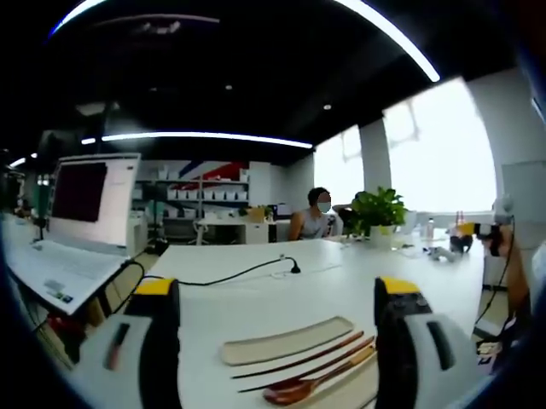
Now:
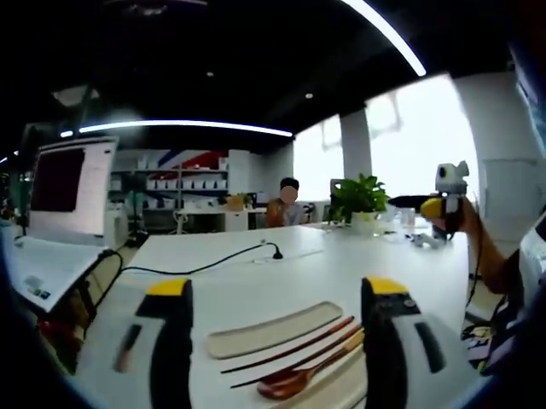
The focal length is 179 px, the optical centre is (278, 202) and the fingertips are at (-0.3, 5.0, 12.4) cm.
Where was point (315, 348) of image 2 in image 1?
[323, 360]
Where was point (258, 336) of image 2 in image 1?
[270, 346]
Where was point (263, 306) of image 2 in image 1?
[277, 319]
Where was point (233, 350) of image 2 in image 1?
[244, 358]
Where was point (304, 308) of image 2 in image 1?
[317, 323]
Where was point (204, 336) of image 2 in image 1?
[219, 344]
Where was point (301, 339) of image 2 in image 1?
[310, 351]
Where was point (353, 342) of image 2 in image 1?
[360, 356]
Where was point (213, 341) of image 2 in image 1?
[227, 349]
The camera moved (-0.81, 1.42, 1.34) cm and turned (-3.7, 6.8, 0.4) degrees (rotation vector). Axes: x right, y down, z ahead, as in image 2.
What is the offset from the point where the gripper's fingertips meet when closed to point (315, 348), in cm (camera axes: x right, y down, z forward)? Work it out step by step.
Match in image 1: (323, 360)
Lens distortion: too large to triangulate
Depth ≈ 19.2 cm
Right of the camera ≈ 5.4 cm
Down from the camera ≈ 21.3 cm
Offset = (right, down, depth) − fingertips = (5.4, 21.3, 19.2) − (-0.3, 5.0, 12.4) = (5.7, 16.3, 6.8) cm
Is that point where the fingertips would close? no
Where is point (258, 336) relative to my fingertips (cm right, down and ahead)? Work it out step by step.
Match in image 1: (270, 346)
Lens distortion: too large to triangulate
Depth ≈ 22.2 cm
Right of the camera ≈ -3.0 cm
Down from the camera ≈ 21.1 cm
Offset = (right, down, depth) − fingertips = (-3.0, 21.1, 22.2) − (-0.3, 5.0, 12.4) = (-2.7, 16.1, 9.8) cm
Is that point where the fingertips would close? no
